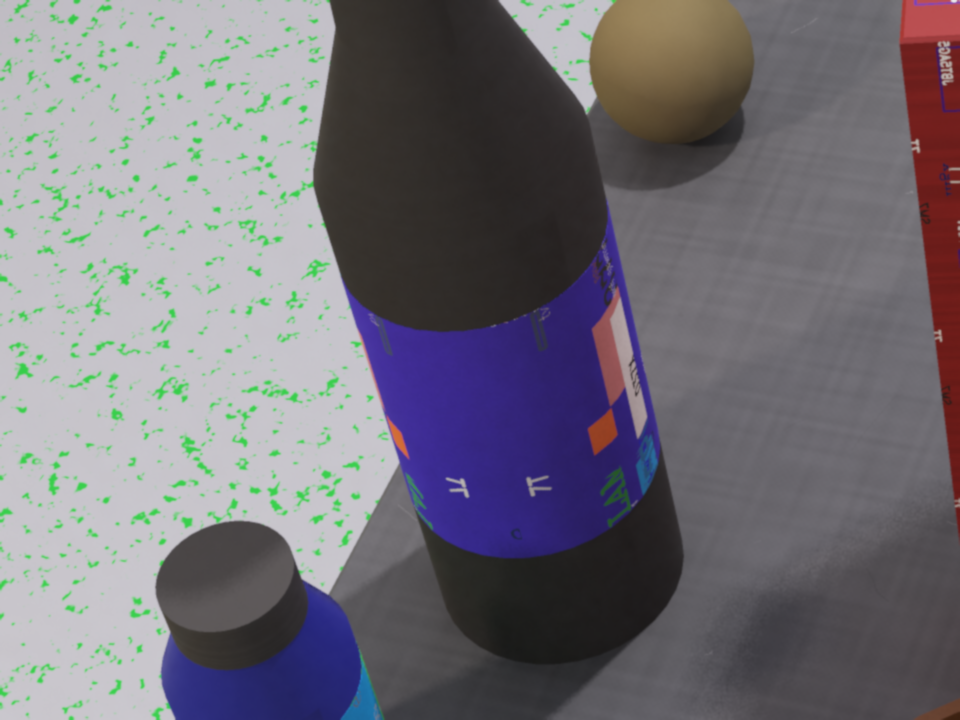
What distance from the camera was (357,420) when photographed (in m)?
1.66

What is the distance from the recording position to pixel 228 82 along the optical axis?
188.1cm

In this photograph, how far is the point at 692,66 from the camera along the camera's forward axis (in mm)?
802

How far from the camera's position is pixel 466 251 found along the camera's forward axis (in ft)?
2.03

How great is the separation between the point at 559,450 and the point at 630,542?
0.141 ft

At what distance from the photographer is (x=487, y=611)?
710 millimetres

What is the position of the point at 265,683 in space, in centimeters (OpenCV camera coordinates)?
(-4.5, 6.8, 63.6)

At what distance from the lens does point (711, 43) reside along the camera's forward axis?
0.80 meters

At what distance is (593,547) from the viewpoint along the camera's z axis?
69.1 centimetres

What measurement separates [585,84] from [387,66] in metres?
1.22

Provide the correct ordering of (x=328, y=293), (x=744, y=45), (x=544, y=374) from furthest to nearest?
1. (x=328, y=293)
2. (x=744, y=45)
3. (x=544, y=374)

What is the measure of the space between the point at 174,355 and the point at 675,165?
36.39 inches

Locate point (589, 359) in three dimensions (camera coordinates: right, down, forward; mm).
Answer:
(24, 0, 655)

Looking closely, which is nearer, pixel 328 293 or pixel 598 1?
pixel 328 293

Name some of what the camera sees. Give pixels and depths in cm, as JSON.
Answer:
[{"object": "ball", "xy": [671, 67], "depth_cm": 80.2}]

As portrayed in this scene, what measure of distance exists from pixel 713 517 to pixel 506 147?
6.25 inches

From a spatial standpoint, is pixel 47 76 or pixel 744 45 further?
pixel 47 76

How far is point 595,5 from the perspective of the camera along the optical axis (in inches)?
73.38
